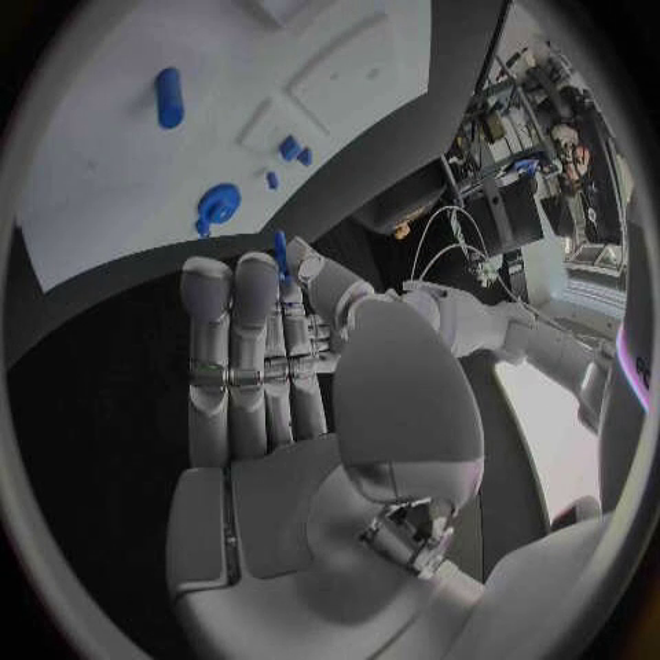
Along the camera's viewing axis, pixel column 366, row 238 is 2749 mm out.
Comparing pixel column 371, row 275 with pixel column 398, row 217, the nearer to the camera is pixel column 398, row 217.
The distance between the lens and pixel column 213, row 217 is 204 mm.
Of the two, pixel column 376, row 274 and pixel column 227, row 178, the farther is pixel column 376, row 274.
Pixel column 431, row 154 sits 393 mm from the camera.
